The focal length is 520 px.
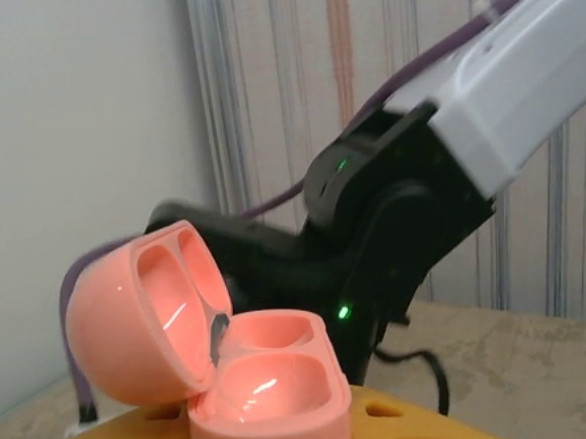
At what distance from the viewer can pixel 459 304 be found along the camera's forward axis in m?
0.747

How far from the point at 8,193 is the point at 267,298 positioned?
1.969ft

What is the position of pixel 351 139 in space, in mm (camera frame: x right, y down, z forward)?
(29, -40, 263)

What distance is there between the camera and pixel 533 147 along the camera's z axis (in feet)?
0.775

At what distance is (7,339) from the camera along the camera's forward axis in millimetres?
699

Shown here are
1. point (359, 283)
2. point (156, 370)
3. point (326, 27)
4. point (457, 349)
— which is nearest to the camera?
point (156, 370)

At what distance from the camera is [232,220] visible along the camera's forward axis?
245 millimetres

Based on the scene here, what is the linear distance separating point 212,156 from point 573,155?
0.602 metres

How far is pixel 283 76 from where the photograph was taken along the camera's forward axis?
2.862 feet

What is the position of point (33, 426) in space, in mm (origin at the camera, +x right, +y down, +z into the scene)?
(-301, 241, 580)

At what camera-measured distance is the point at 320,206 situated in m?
0.243

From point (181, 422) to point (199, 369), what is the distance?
1.2 centimetres

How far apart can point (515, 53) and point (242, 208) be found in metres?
0.791

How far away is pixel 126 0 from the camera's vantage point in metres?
0.838

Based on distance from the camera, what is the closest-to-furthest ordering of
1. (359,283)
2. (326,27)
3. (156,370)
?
(156,370) → (359,283) → (326,27)

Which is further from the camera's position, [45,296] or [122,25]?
[122,25]

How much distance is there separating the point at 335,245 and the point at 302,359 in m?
0.158

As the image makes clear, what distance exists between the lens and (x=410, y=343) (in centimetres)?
66.6

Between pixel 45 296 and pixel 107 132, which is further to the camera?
pixel 107 132

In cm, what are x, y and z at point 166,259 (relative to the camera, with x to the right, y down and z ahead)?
(-2.0, 0.6, 8.0)

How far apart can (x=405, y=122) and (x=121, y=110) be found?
713mm

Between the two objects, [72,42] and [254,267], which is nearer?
[254,267]

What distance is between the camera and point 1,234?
0.684 meters
